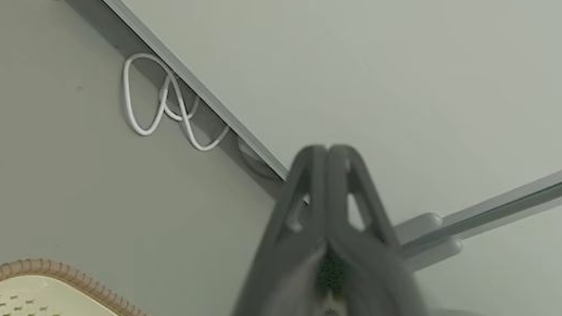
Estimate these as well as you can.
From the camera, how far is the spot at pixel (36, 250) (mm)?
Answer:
Roughly 600 mm from the viewpoint.
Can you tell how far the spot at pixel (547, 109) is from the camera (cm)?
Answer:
Around 74.4 cm.
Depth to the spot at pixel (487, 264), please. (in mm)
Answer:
About 986 mm from the camera.
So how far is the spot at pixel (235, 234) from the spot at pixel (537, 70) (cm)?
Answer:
approx 51.8 cm
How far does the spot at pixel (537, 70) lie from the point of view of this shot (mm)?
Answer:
That's 706 mm.
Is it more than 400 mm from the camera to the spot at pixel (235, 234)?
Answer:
yes
